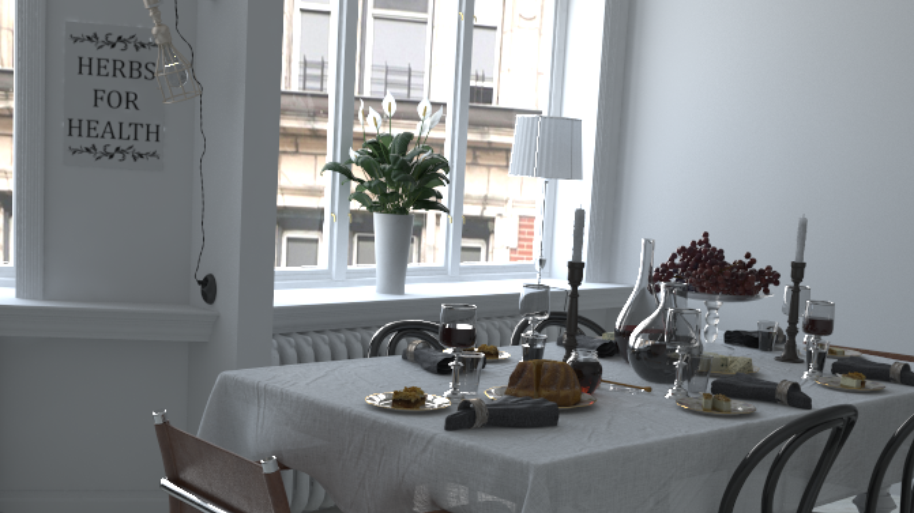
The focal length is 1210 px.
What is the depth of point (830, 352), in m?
3.829
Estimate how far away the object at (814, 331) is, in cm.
331.8
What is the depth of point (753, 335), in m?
3.946
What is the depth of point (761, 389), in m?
2.937
